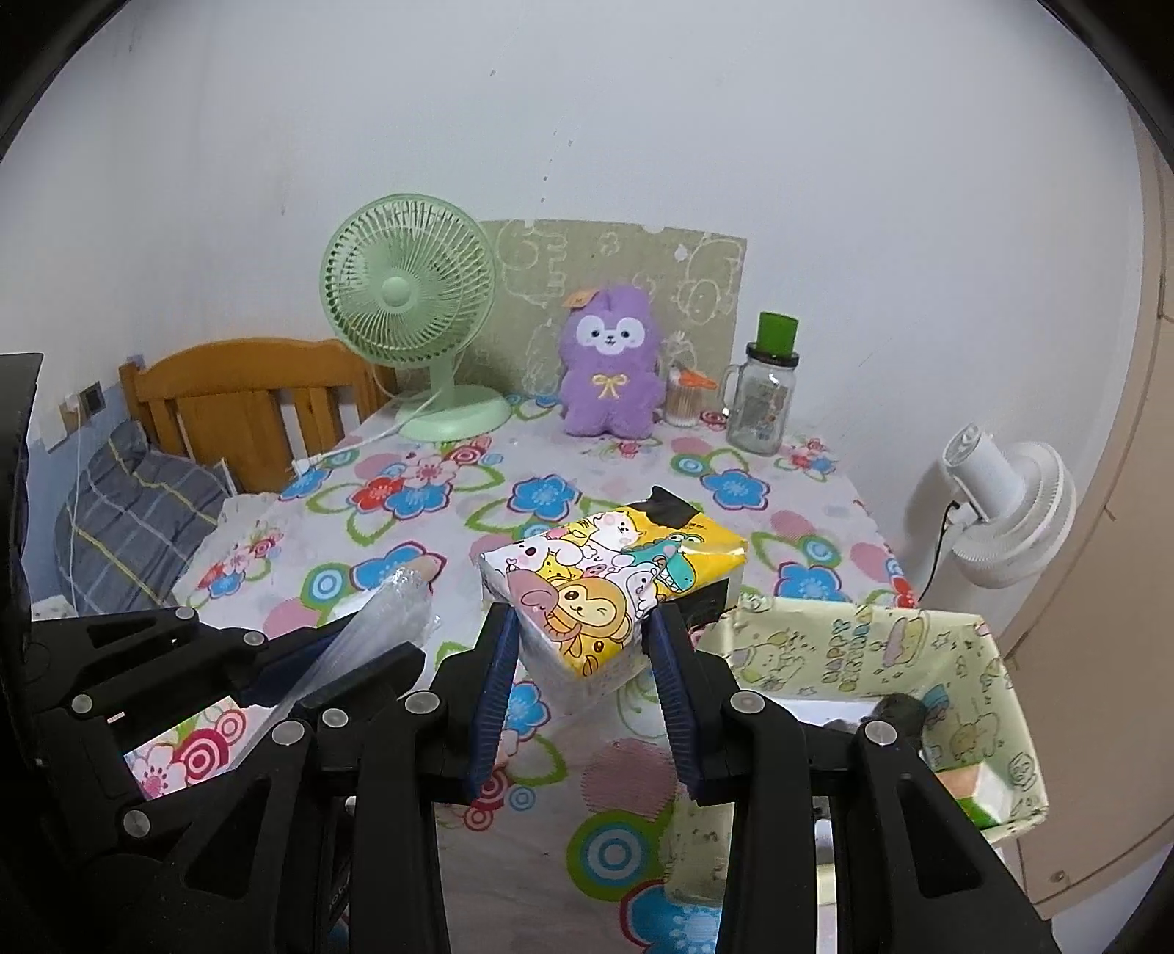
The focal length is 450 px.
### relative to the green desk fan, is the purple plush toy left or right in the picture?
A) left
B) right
B

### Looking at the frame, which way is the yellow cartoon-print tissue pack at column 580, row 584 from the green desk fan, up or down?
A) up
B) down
B

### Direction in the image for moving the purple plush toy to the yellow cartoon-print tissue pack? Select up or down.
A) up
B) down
B

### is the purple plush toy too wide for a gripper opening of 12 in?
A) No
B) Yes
A

